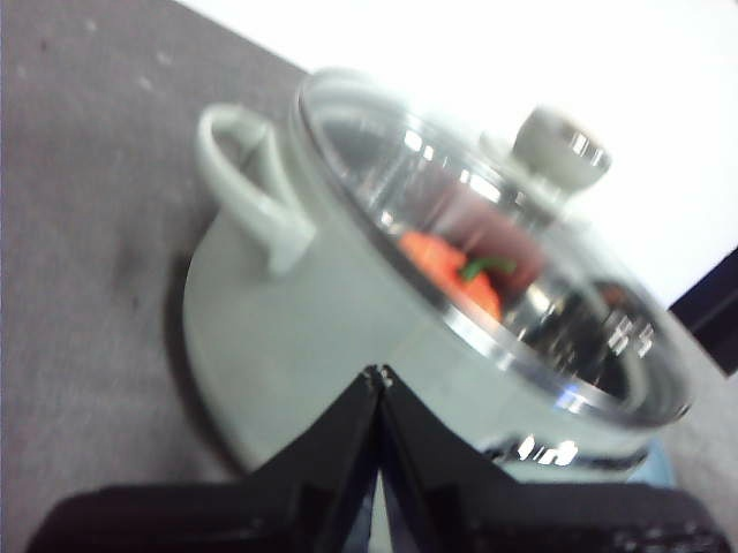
[request] What advance is still needed to bring the fingertips level with the orange pumpkin near (442, 260)?
A. 10.3 centimeters
B. 36.0 centimeters
C. 19.3 centimeters
[reply] C
[request] Tell me the up/down offset of the lid near (559, 148) relative to the end effector's line of sight in the wrist image.
A. 4.4 centimeters down
B. 4.4 centimeters up
[reply] B
[request] please estimate depth for the steamer near (287, 333)
A. 12.1 centimeters
B. 20.9 centimeters
[reply] B
[request] How should I move, left or right, to get my gripper in line with the orange pumpkin near (442, 260)?
A. right
B. left
[reply] A
